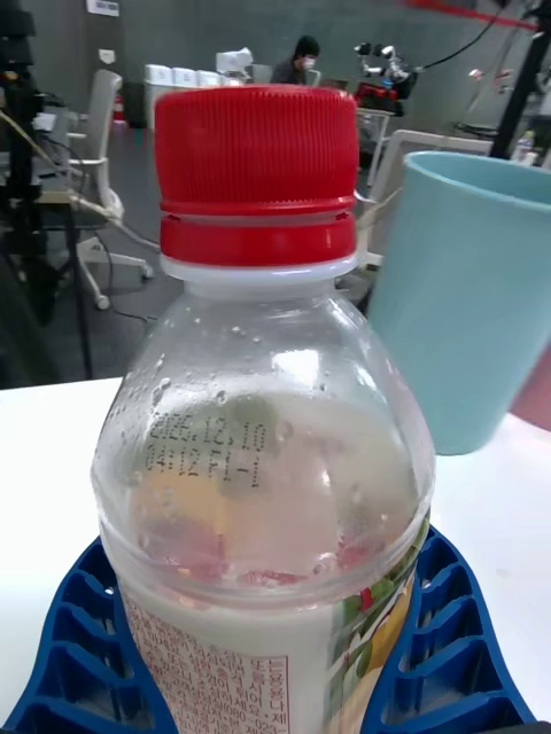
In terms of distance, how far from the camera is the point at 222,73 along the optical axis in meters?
5.775

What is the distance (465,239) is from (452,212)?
0.063ft

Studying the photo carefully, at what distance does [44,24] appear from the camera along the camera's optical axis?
494.6cm

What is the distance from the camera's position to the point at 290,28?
5809 millimetres

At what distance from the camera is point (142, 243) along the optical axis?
2.859m

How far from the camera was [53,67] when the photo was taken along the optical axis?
16.857 ft

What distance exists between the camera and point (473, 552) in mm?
320

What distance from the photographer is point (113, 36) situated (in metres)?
5.335

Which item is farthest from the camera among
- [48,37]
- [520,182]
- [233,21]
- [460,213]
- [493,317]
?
[233,21]

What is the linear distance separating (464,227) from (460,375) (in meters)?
0.115

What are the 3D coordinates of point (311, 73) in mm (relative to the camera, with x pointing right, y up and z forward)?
(408, 3104, 4683)

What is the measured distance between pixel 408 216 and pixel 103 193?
185.5 centimetres

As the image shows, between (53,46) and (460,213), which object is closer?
(460,213)

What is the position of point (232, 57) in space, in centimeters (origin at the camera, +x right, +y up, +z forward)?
(-51.5, 398.0, 569.1)

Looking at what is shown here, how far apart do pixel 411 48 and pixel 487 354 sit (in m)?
7.870

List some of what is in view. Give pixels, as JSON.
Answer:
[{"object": "ridged red cap", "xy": [254, 155]}]

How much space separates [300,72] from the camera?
456.1 cm

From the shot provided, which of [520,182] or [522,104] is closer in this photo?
[520,182]
